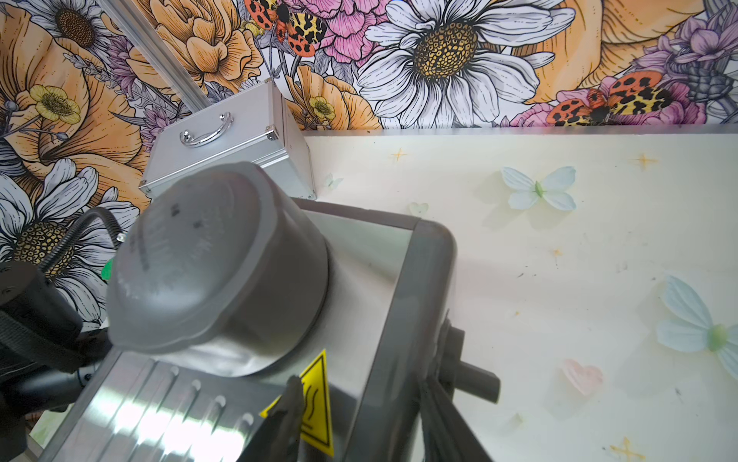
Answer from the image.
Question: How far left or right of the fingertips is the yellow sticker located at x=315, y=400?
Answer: Left: 0.018 metres

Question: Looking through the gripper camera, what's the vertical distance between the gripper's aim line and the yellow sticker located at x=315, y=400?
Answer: Down: 0.004 metres

